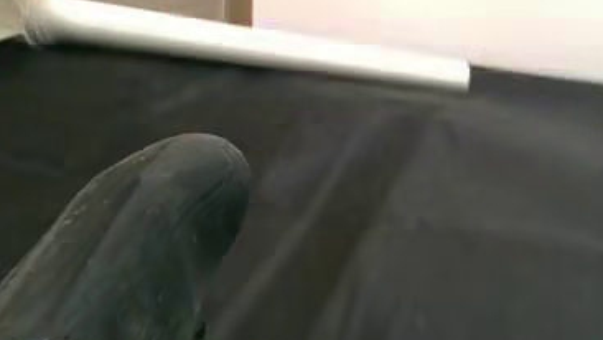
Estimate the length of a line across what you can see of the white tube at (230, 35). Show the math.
Real size ≈ 34.6 cm
Edge pixels: (24, 13), (465, 61)
Size in the image = √((465 - 24)² + (61 - 13)²) = 444 px
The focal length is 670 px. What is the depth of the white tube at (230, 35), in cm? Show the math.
Depth = focal length × real size / size in the image = 670 × 34.6 / 444 = 52.2 cm
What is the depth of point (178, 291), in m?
0.075
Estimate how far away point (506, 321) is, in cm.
25.5
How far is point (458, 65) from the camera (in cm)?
55.3
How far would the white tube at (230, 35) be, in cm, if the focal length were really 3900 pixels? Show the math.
Depth = focal length × real size / size in the image = 3900 × 34.6 / 444 = 303.9 cm
